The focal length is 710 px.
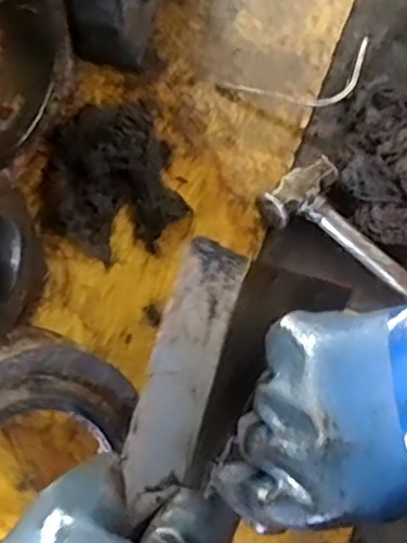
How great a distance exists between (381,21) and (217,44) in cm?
22.9

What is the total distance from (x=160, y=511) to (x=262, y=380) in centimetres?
7.6

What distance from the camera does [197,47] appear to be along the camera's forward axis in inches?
36.92

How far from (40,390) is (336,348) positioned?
328 mm

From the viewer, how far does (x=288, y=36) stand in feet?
3.103

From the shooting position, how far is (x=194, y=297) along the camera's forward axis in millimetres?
333

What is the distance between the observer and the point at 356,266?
80.6cm

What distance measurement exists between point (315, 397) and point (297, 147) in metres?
0.609

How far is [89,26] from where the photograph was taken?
86.6 cm

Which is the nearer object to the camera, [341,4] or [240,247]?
[240,247]

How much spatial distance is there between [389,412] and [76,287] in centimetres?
57.5

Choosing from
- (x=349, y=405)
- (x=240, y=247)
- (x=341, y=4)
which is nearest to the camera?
(x=349, y=405)

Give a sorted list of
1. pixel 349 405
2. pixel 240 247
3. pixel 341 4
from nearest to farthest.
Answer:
pixel 349 405
pixel 240 247
pixel 341 4

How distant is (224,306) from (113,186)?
0.532 metres

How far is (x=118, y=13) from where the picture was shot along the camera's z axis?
82.4cm

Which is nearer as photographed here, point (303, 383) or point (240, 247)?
point (303, 383)

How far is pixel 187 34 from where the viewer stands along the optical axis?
943mm

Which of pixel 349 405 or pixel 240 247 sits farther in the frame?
pixel 240 247

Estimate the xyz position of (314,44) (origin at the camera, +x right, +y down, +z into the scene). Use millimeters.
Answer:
(147, -299, 932)

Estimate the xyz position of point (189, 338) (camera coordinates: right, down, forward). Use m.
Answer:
(-0.006, 0.031, 0.333)

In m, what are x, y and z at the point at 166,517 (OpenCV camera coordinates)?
(-0.017, 0.110, 0.320)

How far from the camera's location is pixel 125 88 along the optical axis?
2.991 feet

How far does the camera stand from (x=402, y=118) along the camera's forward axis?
858 mm
